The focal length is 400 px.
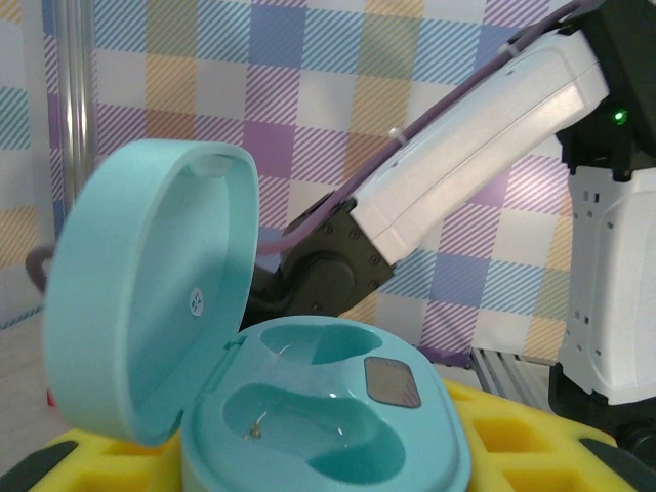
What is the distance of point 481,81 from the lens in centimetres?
26.6

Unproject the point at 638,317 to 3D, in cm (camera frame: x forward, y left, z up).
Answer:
(30.7, -24.3, -5.4)

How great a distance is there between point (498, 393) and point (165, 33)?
0.77 m

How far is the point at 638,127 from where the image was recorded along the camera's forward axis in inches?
9.85

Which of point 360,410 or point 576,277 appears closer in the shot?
point 360,410

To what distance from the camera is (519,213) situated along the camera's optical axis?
64.8 cm

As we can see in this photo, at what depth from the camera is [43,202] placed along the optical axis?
670 millimetres

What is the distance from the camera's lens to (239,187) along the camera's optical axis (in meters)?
0.10

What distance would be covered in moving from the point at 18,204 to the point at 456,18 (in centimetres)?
72.8

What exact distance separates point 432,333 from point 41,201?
704mm

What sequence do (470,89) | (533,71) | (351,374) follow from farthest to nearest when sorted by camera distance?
(470,89) > (533,71) > (351,374)

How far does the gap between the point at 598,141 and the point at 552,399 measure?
0.25 meters

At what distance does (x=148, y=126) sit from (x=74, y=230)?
2.382 ft

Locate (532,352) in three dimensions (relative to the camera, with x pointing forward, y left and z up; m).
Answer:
(0.698, -0.368, -0.183)

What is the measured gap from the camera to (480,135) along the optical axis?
251 millimetres

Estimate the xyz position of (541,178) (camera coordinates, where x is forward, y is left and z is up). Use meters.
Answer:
(0.632, -0.347, 0.108)

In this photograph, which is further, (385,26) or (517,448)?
(385,26)

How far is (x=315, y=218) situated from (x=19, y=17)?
62.3 centimetres

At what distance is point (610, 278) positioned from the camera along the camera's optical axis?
30.0 cm

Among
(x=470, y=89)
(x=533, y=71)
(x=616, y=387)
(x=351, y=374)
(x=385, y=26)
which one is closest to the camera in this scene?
(x=351, y=374)

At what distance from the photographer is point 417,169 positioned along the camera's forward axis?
25.1 centimetres

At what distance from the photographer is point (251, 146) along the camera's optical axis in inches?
26.78

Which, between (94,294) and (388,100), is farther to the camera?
(388,100)
